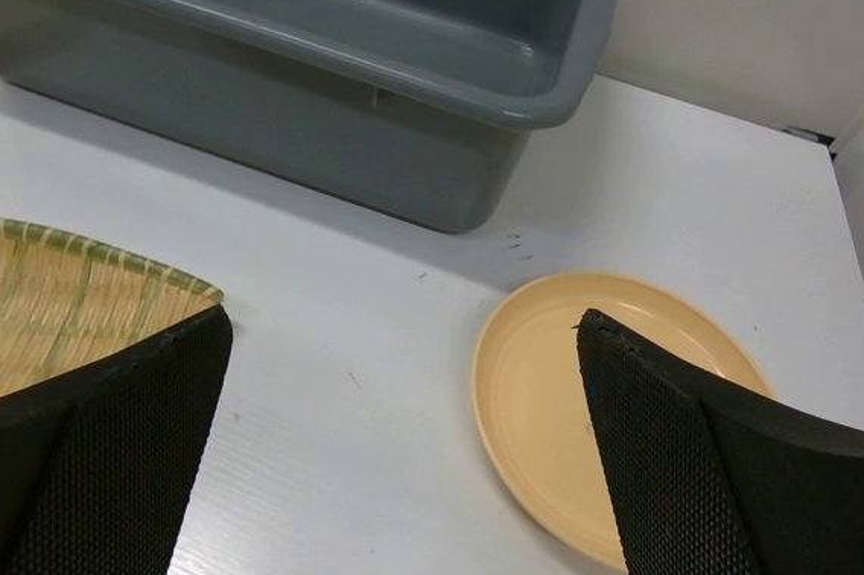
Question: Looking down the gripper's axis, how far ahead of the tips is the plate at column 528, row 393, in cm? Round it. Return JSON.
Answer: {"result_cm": 9}

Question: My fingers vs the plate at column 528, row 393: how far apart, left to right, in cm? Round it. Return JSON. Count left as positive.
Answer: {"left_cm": -7}

